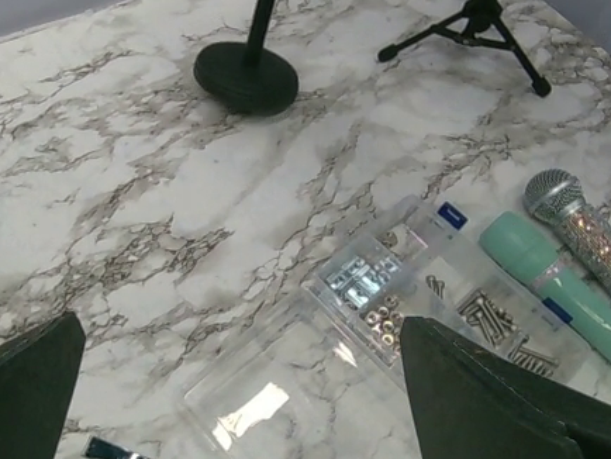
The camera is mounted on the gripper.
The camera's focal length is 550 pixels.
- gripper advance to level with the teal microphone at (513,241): 0.246 m
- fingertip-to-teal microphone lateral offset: right 0.224 m
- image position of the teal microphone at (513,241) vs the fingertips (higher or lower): higher
